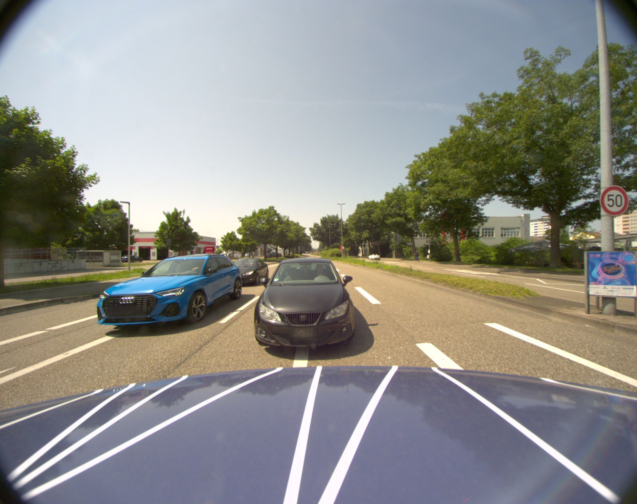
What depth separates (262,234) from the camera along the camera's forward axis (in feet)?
146

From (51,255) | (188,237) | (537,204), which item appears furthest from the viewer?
(188,237)

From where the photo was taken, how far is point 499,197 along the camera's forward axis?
62.9 ft

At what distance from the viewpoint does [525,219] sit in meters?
70.0

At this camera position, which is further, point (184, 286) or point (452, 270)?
point (452, 270)

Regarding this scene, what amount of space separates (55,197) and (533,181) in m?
30.4

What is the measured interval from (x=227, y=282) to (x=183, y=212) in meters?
33.8

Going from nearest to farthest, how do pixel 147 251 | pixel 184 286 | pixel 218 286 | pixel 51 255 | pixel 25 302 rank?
pixel 184 286 < pixel 218 286 < pixel 25 302 < pixel 51 255 < pixel 147 251

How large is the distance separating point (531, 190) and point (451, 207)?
24.2 ft

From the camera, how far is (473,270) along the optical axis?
1988 cm

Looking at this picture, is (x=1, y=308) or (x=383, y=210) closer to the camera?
(x=1, y=308)

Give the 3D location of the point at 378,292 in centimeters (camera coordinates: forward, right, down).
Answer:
(898, 236, 153)

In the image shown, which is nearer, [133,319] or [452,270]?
[133,319]

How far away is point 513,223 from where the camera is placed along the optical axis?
7010 centimetres

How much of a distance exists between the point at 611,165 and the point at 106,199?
50.5 m

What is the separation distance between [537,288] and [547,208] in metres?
11.4

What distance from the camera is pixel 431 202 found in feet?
80.4

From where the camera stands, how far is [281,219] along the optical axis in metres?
43.6

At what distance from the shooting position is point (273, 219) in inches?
1661

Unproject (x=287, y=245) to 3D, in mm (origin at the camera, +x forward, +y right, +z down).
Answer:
(66672, -9712, -2591)

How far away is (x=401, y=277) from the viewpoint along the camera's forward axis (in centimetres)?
1340

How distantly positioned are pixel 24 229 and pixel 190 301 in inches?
427

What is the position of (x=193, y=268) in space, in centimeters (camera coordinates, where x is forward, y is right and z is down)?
(734, -416, 46)
